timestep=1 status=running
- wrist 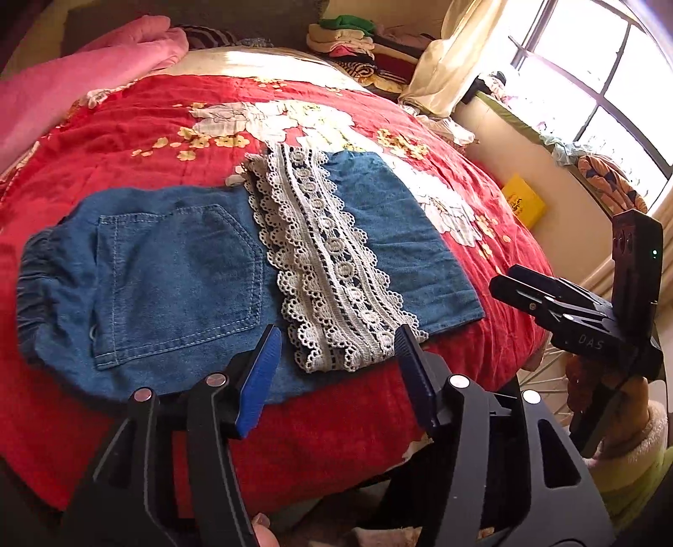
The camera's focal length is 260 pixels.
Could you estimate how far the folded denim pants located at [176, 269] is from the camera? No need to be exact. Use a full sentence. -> The estimated depth of the folded denim pants located at [176, 269] from the camera is 14 cm.
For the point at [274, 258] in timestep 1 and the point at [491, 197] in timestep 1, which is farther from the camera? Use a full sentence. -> As for the point at [274, 258] in timestep 1 and the point at [491, 197] in timestep 1, the farther away is the point at [491, 197] in timestep 1.
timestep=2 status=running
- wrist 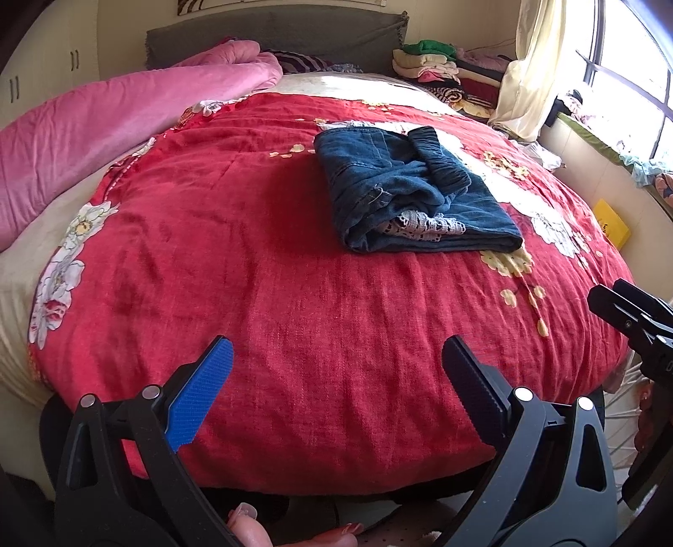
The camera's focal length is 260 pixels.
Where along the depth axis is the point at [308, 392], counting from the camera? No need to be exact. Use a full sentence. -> The point at [308, 392] has a depth from the camera of 14 cm.
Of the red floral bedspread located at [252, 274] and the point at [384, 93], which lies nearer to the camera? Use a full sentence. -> From the camera's viewpoint, the closer of the red floral bedspread located at [252, 274] and the point at [384, 93] is the red floral bedspread located at [252, 274].
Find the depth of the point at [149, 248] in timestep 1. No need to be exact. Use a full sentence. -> The image puts the point at [149, 248] in timestep 1 at a depth of 13 cm.
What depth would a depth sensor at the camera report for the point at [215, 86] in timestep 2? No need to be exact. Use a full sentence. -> The camera sees the point at [215, 86] in timestep 2 at a depth of 55 cm.
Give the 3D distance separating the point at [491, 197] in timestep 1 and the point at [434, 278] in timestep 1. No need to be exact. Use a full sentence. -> The Euclidean distance from the point at [491, 197] in timestep 1 to the point at [434, 278] in timestep 1 measures 32 cm.
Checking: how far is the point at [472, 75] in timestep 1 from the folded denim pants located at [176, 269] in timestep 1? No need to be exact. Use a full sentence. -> Going straight from the point at [472, 75] in timestep 1 to the folded denim pants located at [176, 269] in timestep 1 covers 201 cm.
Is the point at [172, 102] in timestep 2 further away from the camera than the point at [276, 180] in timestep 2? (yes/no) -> Yes.
